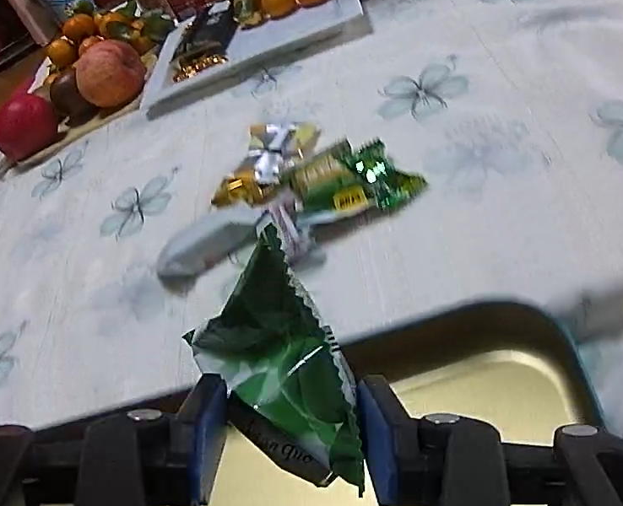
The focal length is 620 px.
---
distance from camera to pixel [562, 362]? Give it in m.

0.242

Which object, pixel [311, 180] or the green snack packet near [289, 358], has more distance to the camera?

pixel [311, 180]

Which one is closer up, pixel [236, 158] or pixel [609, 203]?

pixel [609, 203]

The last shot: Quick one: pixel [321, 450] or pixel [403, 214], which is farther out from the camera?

pixel [403, 214]

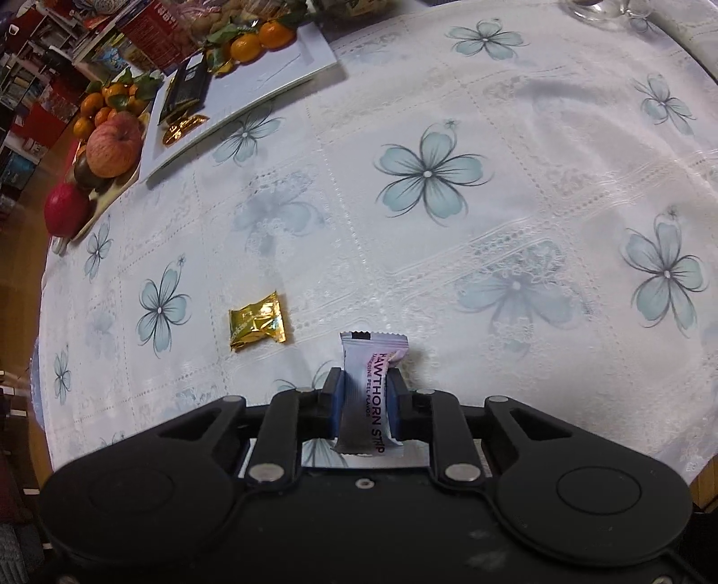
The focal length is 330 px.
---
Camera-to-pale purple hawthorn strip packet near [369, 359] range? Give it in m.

0.141

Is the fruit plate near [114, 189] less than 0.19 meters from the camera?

No.

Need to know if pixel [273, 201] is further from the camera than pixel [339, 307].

Yes.

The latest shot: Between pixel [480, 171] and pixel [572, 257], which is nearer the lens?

pixel [572, 257]

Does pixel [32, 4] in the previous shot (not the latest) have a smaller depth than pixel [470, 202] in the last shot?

No.

